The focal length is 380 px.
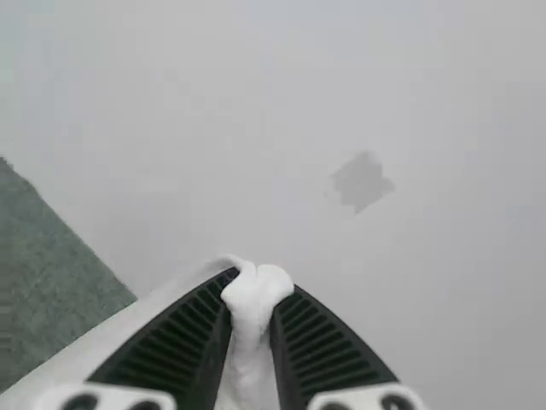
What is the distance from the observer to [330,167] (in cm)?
47.8

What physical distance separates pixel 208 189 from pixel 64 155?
210 mm

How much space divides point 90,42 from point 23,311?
1.080 ft

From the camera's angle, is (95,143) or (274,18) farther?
(95,143)

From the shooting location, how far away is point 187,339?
0.311ft

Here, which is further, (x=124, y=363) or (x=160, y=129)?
(x=160, y=129)

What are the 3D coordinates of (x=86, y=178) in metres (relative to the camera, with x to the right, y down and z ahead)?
(-0.271, -0.037, 0.537)

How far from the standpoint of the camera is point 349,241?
0.498 metres

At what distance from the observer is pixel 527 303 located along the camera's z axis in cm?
48.8

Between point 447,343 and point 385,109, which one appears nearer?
point 385,109

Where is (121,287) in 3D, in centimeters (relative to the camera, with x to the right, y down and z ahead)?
(-23.2, 11.8, 55.9)

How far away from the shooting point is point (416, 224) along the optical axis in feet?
1.584

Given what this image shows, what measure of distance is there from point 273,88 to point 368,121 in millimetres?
121

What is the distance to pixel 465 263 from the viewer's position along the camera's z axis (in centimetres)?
48.4

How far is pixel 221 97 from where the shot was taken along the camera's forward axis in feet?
1.554

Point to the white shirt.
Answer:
[252,307]

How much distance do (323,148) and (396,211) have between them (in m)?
0.121

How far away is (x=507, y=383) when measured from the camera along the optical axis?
1.688 ft
